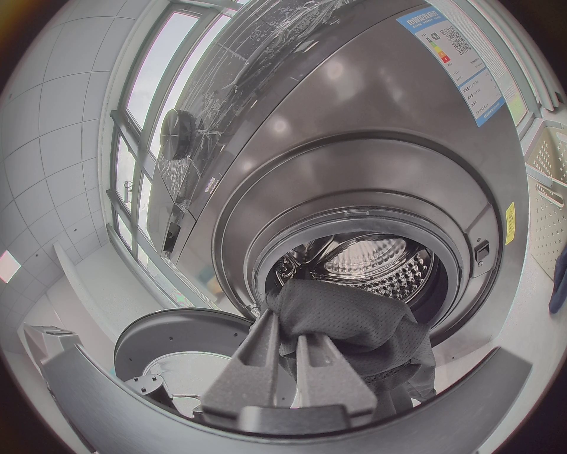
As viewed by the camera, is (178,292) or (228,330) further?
(178,292)

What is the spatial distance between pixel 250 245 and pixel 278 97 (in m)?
0.17

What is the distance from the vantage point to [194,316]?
0.24 metres

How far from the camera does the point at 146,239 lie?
189.5 cm

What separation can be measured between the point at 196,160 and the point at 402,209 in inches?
8.50

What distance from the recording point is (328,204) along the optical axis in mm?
144

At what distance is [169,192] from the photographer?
18.6 cm

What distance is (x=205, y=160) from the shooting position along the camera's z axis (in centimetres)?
14.5

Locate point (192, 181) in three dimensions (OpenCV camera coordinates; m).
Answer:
(-0.110, -0.055, 0.164)

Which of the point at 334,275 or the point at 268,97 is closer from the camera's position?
the point at 268,97

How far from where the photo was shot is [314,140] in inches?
4.47

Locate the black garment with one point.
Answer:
(354,319)

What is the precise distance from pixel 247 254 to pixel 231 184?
0.10m

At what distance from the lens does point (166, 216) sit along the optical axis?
21.3 centimetres

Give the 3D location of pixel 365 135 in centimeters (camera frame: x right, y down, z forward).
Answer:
(6.4, -7.1, 10.0)

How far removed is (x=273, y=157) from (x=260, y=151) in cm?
1.3

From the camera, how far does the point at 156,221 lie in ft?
0.80

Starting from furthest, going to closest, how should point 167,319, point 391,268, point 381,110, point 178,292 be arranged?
1. point 178,292
2. point 391,268
3. point 167,319
4. point 381,110
